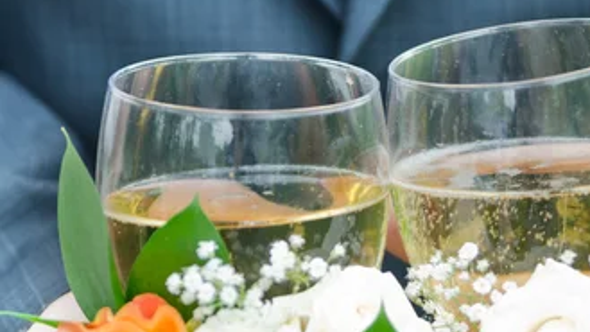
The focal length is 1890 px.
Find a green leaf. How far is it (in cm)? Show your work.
Location: (85, 237)
Edge pixels: (65, 133), (95, 314)
Apparent size = √((95 − 65)² + (314 − 133)²) = 183 px
Actual size ≈ 5.0 cm
Depth = focal length × actual size ÷ apparent size = 1890 × 5.0 ÷ 183 = 51.6 cm
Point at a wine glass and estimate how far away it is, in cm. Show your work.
Location: (246, 155)
Edge pixels: (99, 140), (386, 166)
Apparent size = √((386 − 99)² + (166 − 140)²) = 288 px
Actual size ≈ 8.3 cm
Depth = focal length × actual size ÷ apparent size = 1890 × 8.3 ÷ 288 = 54.5 cm
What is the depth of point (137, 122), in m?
0.54
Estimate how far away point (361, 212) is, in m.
0.55
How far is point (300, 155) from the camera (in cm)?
53.6
